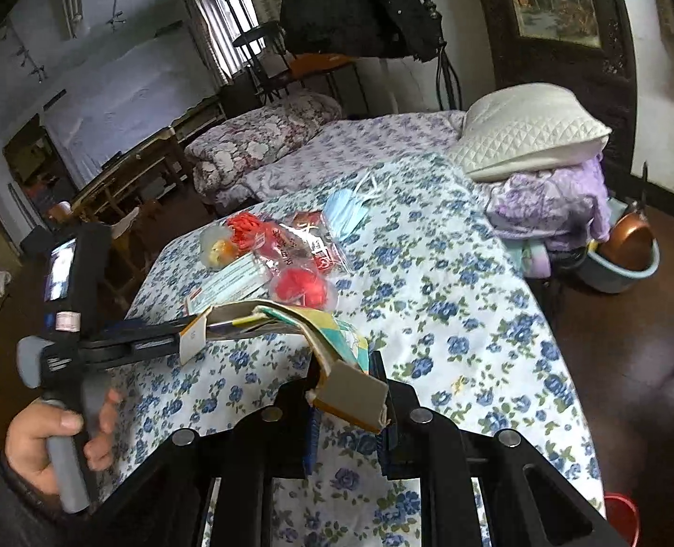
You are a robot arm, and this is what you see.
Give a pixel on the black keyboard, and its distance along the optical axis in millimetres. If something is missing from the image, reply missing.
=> missing
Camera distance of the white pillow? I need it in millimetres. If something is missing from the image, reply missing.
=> 390 millimetres.
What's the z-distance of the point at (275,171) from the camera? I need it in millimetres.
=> 1053 millimetres.
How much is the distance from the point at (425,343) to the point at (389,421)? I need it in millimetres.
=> 116 millimetres.
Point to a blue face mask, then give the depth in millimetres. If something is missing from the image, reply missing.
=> (346,206), 291 millimetres
